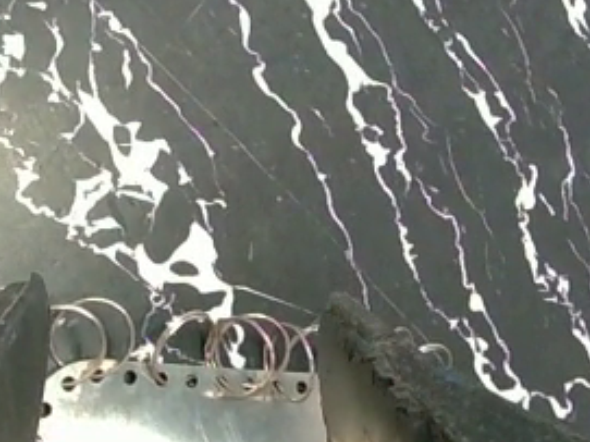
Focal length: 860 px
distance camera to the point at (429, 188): 0.326 metres
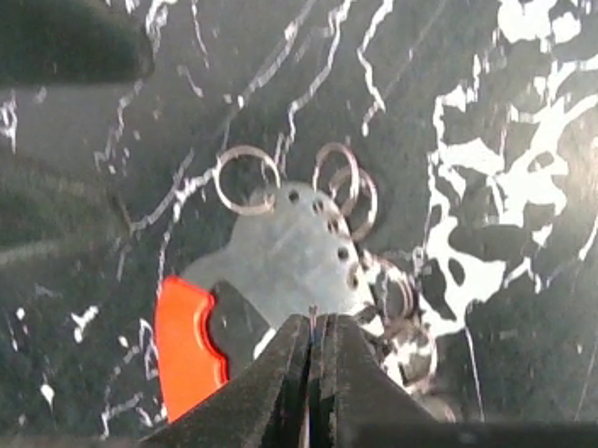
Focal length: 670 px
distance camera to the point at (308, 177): 0.230 metres
